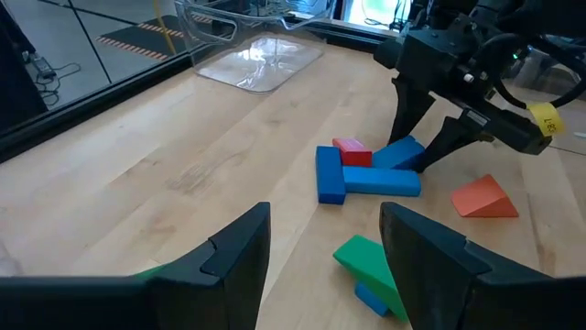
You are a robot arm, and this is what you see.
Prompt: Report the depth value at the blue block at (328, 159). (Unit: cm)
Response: Around 30.9 cm.

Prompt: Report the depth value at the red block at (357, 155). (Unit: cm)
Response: Around 30.5 cm.

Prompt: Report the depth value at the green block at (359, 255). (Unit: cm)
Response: Around 21.5 cm.

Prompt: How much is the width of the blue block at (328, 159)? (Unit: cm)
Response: That'd be about 2.5 cm.

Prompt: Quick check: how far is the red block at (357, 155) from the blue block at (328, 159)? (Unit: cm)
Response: That's roughly 3.0 cm.

